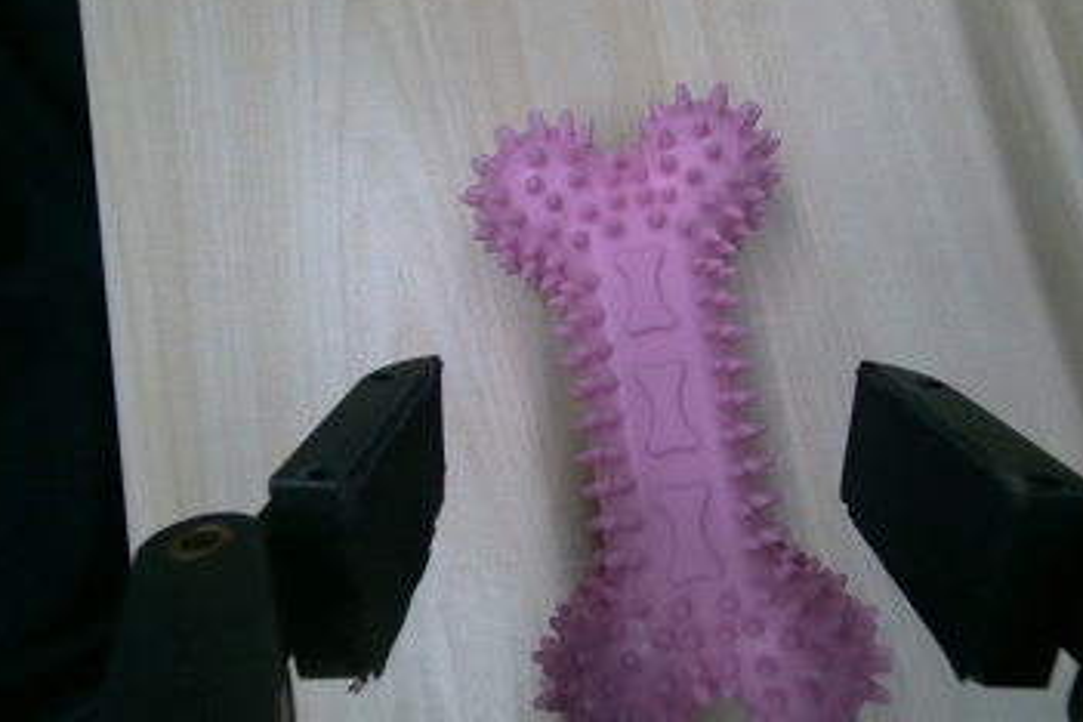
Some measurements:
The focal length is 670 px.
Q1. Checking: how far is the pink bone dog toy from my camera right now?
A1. 10.8cm.

